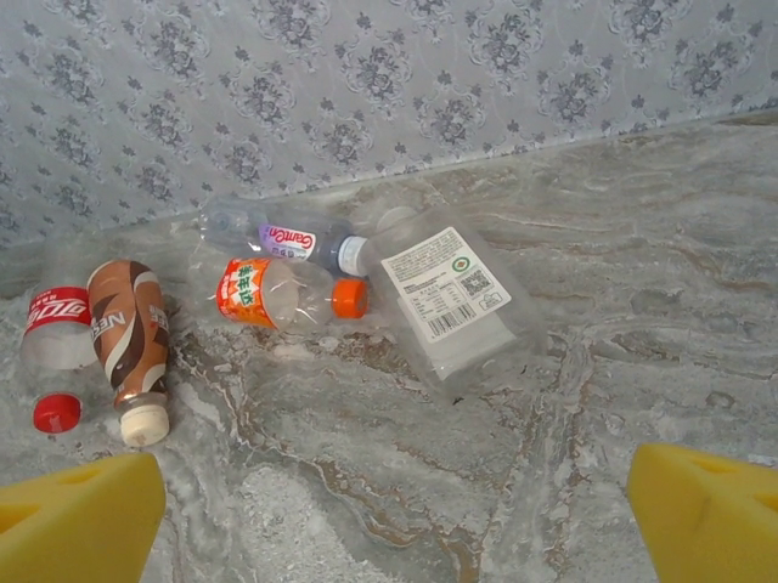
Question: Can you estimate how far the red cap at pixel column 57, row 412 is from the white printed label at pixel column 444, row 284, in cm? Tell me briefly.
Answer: roughly 30.8 centimeters

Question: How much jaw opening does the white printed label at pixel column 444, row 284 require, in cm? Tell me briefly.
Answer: Probably around 5.9 centimeters.

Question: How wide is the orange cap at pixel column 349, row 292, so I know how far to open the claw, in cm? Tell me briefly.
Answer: Looks like 2.6 centimeters.

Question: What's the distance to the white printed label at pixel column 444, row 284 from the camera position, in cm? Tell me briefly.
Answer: It's roughly 32.4 centimeters from the lens.

